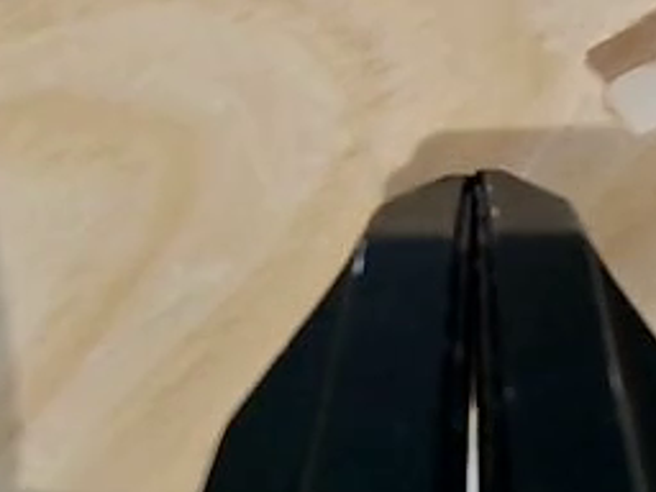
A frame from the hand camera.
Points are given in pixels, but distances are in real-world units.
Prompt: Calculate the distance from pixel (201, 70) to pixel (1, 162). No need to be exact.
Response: 37 millimeters

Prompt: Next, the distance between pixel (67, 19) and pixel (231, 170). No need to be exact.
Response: 48 millimeters

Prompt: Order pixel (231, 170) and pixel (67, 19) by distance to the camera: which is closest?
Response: pixel (231, 170)

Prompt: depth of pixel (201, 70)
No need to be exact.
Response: 126 millimeters

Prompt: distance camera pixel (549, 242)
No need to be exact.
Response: 74 millimeters

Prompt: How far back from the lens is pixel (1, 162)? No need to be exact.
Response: 138 millimeters

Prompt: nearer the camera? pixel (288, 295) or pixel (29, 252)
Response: pixel (288, 295)

